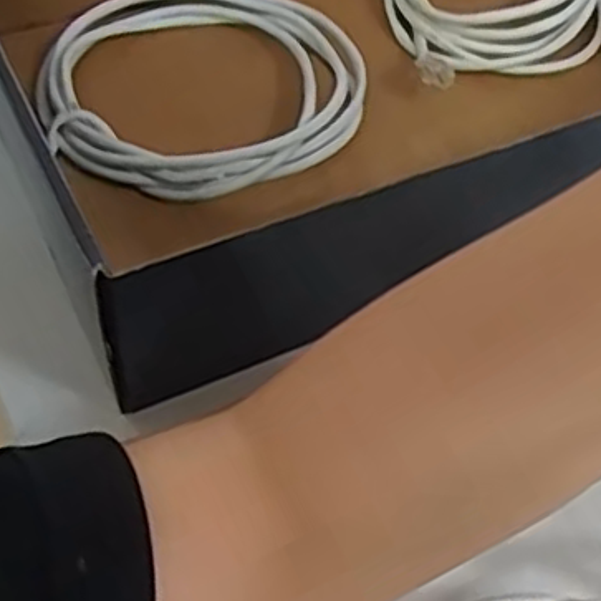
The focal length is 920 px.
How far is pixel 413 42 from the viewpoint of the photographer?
46.4cm

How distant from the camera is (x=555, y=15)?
448 mm

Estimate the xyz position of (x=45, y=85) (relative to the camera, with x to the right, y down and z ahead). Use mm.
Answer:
(-117, -99, 421)

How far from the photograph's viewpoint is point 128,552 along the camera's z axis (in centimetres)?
22.6

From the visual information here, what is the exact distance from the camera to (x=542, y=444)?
213mm

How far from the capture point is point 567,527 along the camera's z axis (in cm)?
30.6

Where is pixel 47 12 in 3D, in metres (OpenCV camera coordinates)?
(-0.128, -0.145, 0.463)

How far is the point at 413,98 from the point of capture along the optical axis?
0.43 m

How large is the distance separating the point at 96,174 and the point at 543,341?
0.25m

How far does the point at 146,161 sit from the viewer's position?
1.237ft

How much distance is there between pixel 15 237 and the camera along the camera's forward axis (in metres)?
0.66

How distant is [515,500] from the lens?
22.7 centimetres

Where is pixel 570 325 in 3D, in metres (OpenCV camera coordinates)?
(0.058, 0.005, 0.195)
